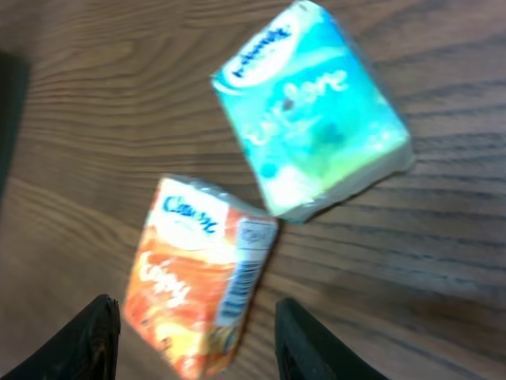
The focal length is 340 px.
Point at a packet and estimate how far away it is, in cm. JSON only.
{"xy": [209, 235], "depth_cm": 13.8}
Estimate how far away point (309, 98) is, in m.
0.120
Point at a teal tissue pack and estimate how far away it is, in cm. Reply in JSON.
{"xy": [320, 130], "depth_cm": 11.6}
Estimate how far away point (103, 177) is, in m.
0.238
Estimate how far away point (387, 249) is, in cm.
12.3
